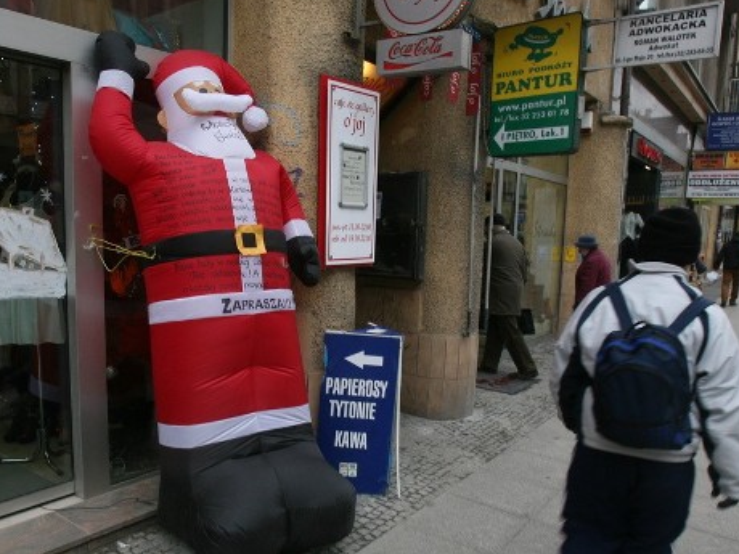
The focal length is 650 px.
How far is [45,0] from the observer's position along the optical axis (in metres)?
3.44

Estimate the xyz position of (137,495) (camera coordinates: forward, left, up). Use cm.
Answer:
(354, 135, -127)

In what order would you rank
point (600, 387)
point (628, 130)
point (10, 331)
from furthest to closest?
1. point (628, 130)
2. point (10, 331)
3. point (600, 387)

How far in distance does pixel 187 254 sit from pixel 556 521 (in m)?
2.62

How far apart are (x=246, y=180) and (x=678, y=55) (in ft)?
15.8

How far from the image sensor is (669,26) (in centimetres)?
642

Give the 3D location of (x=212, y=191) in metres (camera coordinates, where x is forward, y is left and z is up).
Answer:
(3.18, 0.79, 0.42)

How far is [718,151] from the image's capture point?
16223 mm

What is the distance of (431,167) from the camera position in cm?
562

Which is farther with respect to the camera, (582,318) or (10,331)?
(10,331)

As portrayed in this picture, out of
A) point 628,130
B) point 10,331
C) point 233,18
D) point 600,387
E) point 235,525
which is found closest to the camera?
point 600,387

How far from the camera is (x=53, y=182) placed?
339cm

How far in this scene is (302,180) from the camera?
4.15 m

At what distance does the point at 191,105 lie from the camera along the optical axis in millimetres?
3231

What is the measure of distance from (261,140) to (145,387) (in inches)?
69.3

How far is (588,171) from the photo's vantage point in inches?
403

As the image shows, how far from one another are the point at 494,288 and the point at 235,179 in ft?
14.3

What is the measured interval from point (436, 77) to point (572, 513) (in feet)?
12.6

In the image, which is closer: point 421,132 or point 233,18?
point 233,18

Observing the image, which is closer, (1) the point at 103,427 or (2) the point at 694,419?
(2) the point at 694,419

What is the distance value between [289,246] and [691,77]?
13.2 metres

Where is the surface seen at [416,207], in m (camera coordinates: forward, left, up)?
(5.57, -0.37, 0.57)

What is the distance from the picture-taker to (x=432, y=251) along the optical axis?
18.5 feet
